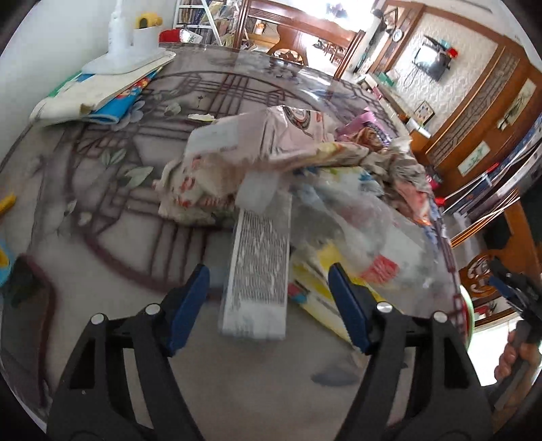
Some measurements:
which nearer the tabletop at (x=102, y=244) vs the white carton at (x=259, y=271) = The white carton
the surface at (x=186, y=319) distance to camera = 7 cm
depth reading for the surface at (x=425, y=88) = 197 cm
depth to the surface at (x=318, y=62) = 320 cm
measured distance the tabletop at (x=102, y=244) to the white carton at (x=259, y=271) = 15 cm
